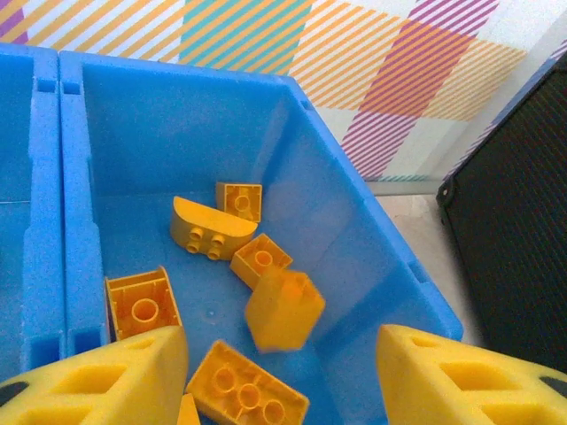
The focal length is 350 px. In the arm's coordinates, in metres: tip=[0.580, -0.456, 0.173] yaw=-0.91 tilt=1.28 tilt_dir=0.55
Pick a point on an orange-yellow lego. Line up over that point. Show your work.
Orange-yellow lego: pixel (286, 305)
Spot straight below the gripper: (250, 382)
Offset right in the image ≈ 0.034 m
Offset up in the image ≈ 0.067 m
Image right, in the arm's axes = (cos(yaw), sin(yaw)) = (cos(-0.91), sin(-0.91)) = (0.614, -0.790)
Image up, in the arm's axes = (-sin(yaw), cos(yaw)) = (0.790, 0.614)
Move = offset right × image right + offset up × image up = 0.034 × (0.614, -0.790) + 0.067 × (0.790, 0.614) = (0.074, 0.014) m
Goal = tip + move = (0.580, -0.456) + (0.074, 0.014) = (0.654, -0.442) m
Length of the move = √(0.074² + 0.014²) = 0.075 m
Lined up already (within 0.02 m)? 0.075 ≥ 0.02, so no
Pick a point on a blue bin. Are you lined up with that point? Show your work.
Blue bin: pixel (154, 132)
Spot straight below the gripper: (250, 382)
Offset right in the image ≈ -0.069 m
Offset up in the image ≈ 0.167 m
Image right, in the arm's axes = (cos(yaw), sin(yaw)) = (cos(-0.91), sin(-0.91)) = (0.614, -0.790)
Image up, in the arm's axes = (-sin(yaw), cos(yaw)) = (0.790, 0.614)
Move = offset right × image right + offset up × image up = -0.069 × (0.614, -0.790) + 0.167 × (0.790, 0.614) = (0.090, 0.157) m
Goal = tip + move = (0.580, -0.456) + (0.090, 0.157) = (0.670, -0.299) m
Length of the move = √(0.090² + 0.157²) = 0.181 m
Lined up (within 0.02 m)? 0.181 ≥ 0.02, so no
